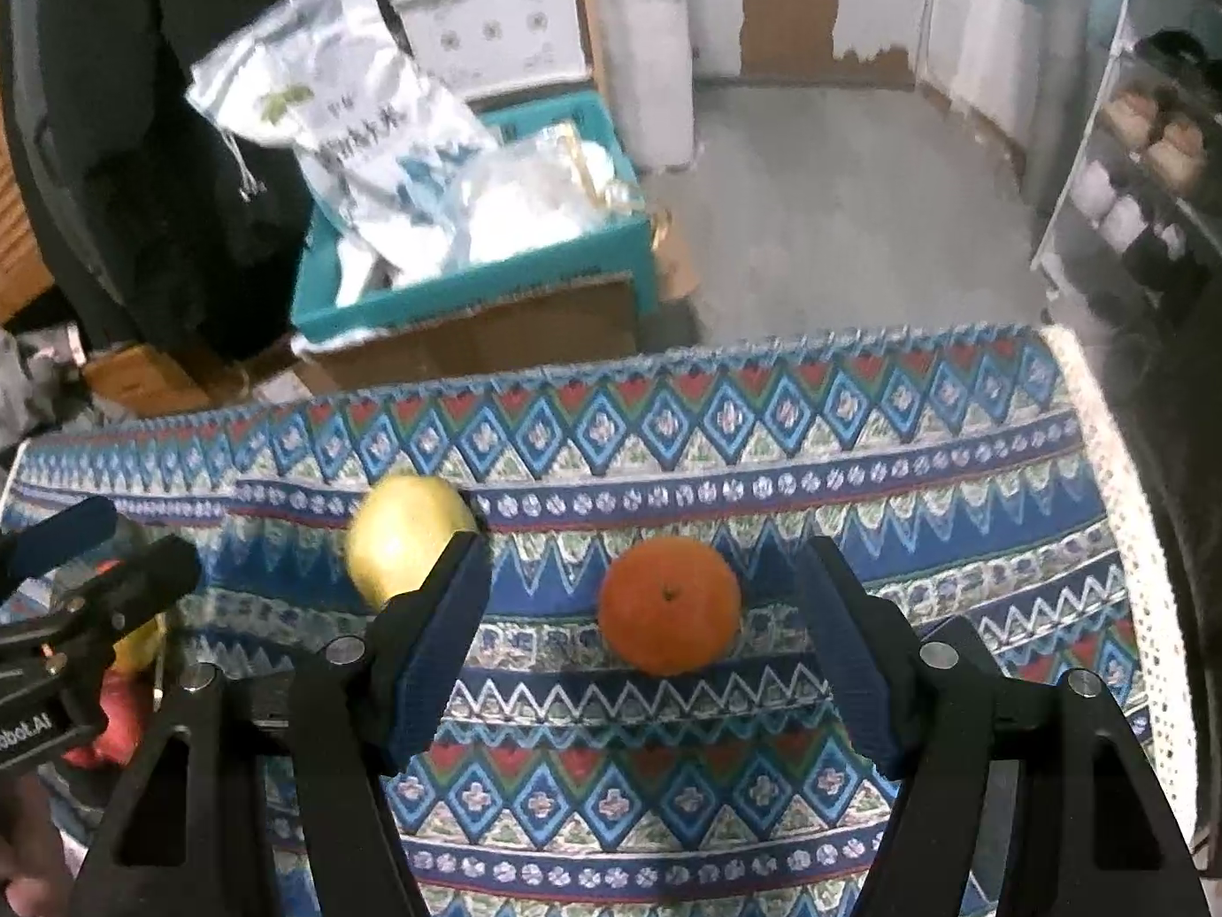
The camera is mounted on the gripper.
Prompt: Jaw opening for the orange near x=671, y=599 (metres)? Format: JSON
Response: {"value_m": 0.064}

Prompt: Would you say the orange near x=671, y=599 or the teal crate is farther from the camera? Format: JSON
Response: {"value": "teal crate"}

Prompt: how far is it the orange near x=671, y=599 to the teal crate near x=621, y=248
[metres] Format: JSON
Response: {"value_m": 0.330}

